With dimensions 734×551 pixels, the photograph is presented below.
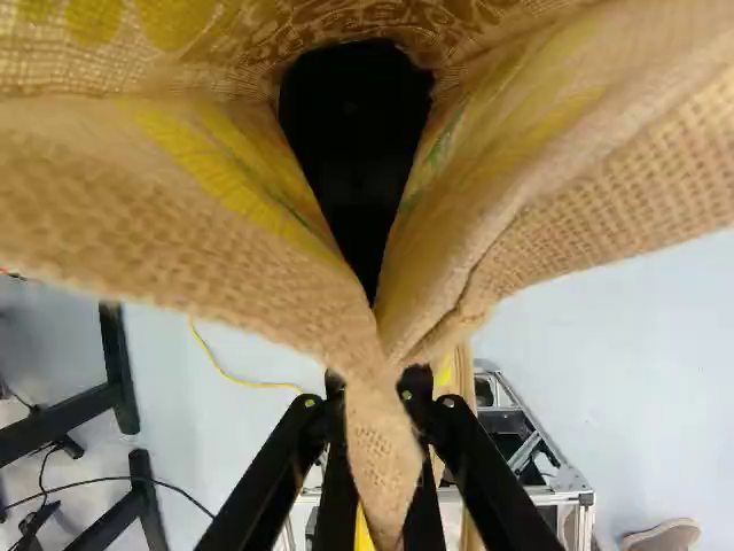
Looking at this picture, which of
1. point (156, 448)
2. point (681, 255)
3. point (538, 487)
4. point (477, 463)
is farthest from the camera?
point (156, 448)

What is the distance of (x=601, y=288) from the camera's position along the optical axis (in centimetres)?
90.6

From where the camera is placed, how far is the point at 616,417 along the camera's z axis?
0.964 meters

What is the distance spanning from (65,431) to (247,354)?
69.8cm

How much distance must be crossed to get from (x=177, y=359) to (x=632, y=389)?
1.749 m

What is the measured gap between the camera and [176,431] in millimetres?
1176

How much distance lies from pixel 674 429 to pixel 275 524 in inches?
58.34

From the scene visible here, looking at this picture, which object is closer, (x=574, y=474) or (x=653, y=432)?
(x=574, y=474)

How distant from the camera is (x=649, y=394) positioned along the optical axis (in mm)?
942

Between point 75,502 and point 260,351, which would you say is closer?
point 260,351

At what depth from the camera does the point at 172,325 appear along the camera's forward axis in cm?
111.1

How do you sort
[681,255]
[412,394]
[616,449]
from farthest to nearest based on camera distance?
[616,449], [681,255], [412,394]

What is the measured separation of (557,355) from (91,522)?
232.7 cm

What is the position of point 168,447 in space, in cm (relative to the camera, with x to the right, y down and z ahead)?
(-92.3, 71.8, 119.2)

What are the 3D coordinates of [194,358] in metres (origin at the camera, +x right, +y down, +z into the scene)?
(-0.747, 0.302, 1.118)

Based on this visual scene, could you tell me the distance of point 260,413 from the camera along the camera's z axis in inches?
43.83

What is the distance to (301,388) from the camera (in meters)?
1.076

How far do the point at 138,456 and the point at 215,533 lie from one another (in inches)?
65.42

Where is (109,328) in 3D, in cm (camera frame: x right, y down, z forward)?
(-111.6, 18.3, 112.4)

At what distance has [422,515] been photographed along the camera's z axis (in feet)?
0.269

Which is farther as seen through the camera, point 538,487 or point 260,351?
point 260,351

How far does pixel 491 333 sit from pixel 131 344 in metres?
1.469

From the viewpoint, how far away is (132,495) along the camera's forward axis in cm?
116.9
